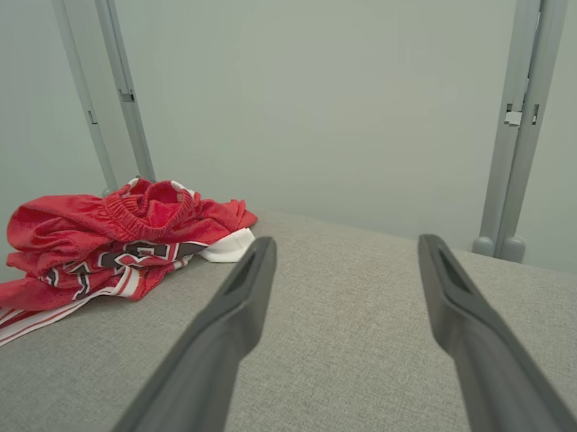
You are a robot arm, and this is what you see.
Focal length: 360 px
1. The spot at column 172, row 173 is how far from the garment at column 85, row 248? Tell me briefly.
Around 76 cm.
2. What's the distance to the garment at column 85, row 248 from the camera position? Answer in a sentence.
I'd say 35 cm.
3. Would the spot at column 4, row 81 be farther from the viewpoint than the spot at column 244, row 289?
Yes.
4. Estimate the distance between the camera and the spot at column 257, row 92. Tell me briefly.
About 82 cm.
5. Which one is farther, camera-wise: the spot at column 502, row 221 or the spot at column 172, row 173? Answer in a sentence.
I think the spot at column 172, row 173.
